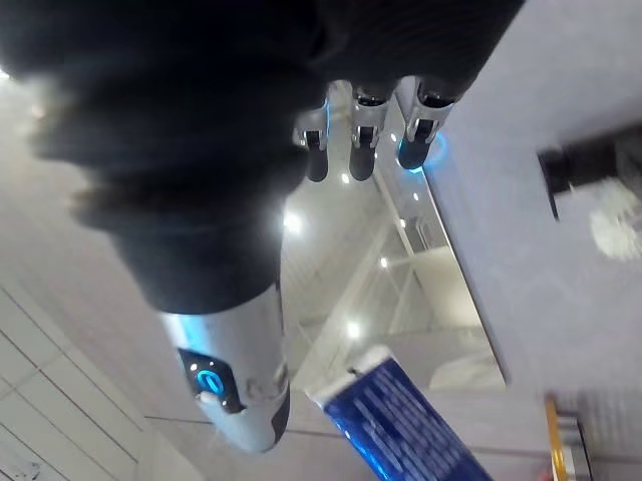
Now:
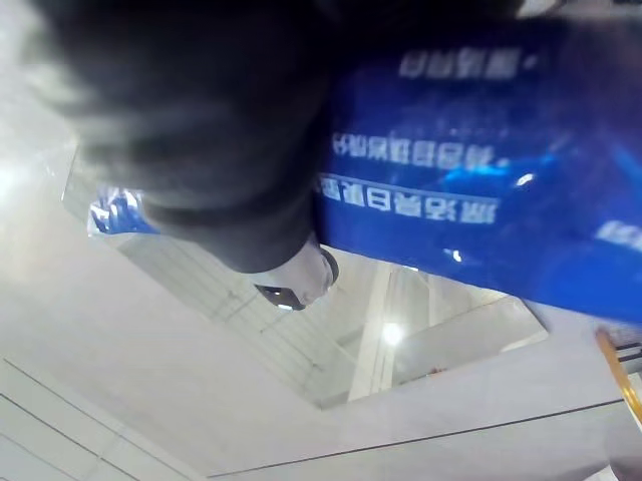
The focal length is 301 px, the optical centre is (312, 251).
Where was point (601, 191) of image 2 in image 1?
out of view
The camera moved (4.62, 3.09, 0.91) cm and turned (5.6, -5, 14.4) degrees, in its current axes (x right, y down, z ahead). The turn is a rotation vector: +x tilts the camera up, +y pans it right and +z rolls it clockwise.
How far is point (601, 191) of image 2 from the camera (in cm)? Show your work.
Match in image 1: out of view, so can't triangulate
Estimated depth ≈ 5.3 cm
